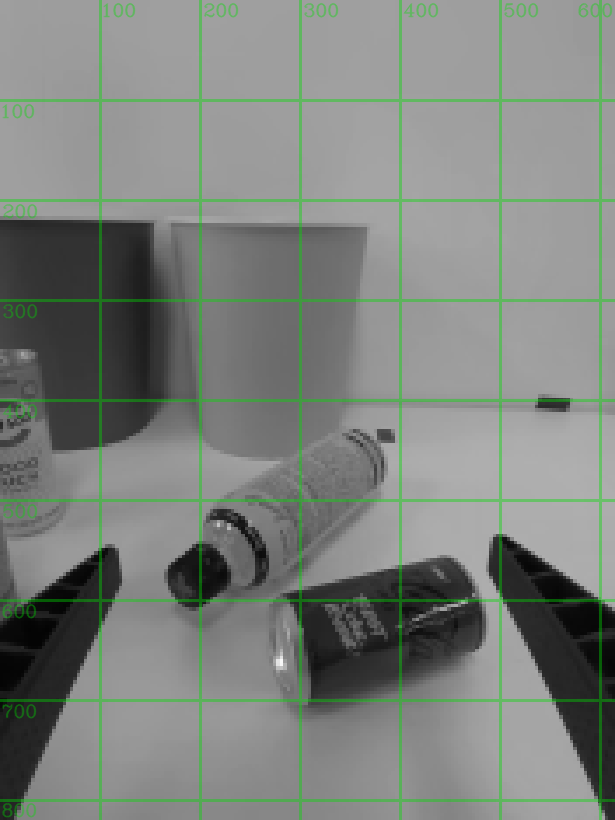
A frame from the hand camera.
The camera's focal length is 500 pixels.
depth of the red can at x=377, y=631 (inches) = 9.4
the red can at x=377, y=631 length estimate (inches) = 4.6
